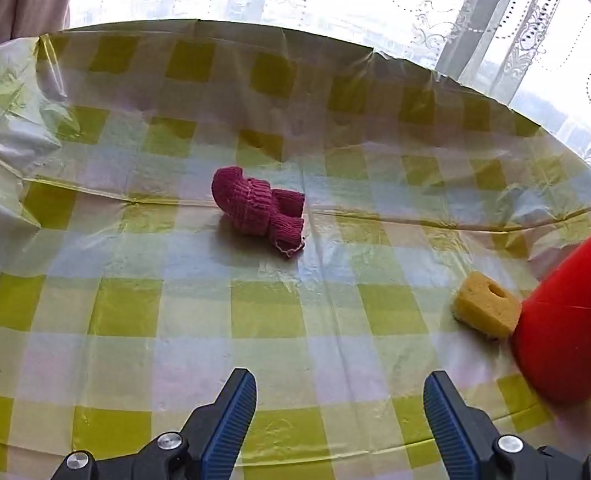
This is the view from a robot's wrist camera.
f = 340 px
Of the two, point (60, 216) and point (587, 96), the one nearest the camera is point (60, 216).
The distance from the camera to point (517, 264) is 392 millimetres.
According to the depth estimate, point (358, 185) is 418 millimetres from the camera.
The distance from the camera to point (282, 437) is 188 millimetres.
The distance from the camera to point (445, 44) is 528 millimetres.
